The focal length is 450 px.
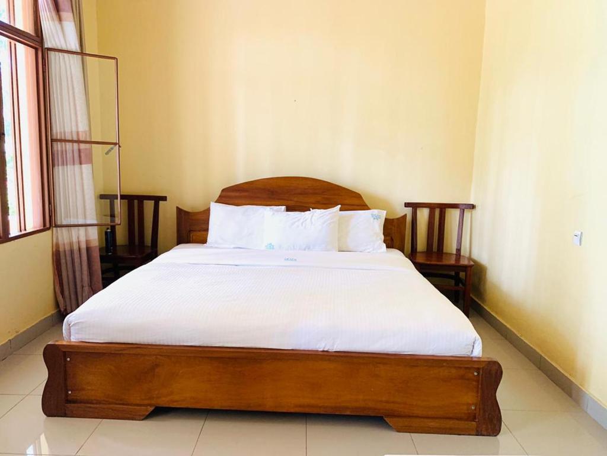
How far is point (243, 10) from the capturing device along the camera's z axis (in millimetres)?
3775

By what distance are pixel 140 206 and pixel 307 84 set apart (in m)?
1.80

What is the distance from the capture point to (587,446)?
6.72 feet

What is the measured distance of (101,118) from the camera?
3697 millimetres

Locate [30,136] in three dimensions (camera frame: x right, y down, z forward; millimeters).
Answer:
(-1878, -630, 3086)

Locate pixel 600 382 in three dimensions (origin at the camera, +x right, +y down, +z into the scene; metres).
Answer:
(1.48, 0.77, 2.24)

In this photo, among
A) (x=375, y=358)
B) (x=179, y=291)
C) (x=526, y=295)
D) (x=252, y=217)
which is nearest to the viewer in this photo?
(x=375, y=358)

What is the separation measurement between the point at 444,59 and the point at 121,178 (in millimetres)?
2994

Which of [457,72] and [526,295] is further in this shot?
[457,72]

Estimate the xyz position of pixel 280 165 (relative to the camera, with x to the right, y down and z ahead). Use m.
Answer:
(-0.20, -0.55, 3.95)

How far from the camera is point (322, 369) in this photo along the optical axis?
2.09 metres

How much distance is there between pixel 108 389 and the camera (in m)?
2.16

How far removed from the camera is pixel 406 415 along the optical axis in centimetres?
212

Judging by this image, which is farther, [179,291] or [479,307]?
[479,307]

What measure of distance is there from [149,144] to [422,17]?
257 cm

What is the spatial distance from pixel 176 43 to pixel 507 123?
276 centimetres

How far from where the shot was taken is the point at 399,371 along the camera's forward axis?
6.85ft

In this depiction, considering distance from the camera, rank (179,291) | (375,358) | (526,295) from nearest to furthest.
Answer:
(375,358)
(179,291)
(526,295)

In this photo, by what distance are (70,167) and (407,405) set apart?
280 cm

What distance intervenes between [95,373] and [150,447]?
45 cm

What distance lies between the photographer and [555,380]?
103 inches

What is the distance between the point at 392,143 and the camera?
3.91m

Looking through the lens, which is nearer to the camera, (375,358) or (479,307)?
(375,358)
